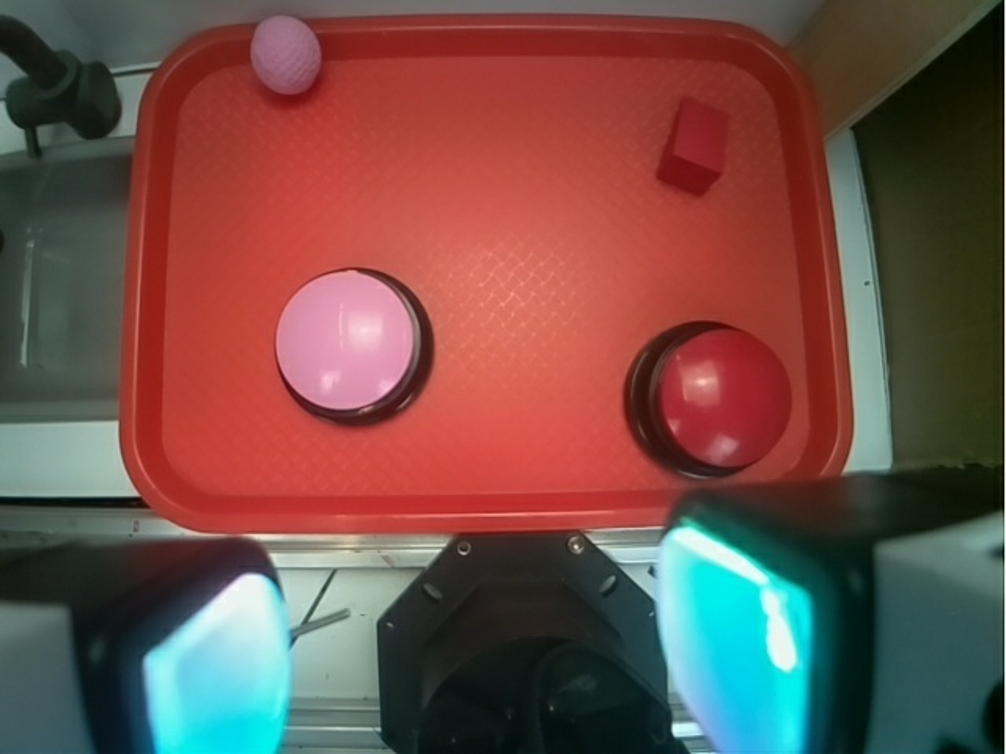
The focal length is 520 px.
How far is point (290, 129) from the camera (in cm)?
31.1
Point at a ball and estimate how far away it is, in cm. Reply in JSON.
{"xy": [286, 54], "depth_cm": 29.0}
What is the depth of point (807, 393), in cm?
29.9
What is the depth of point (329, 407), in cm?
26.5
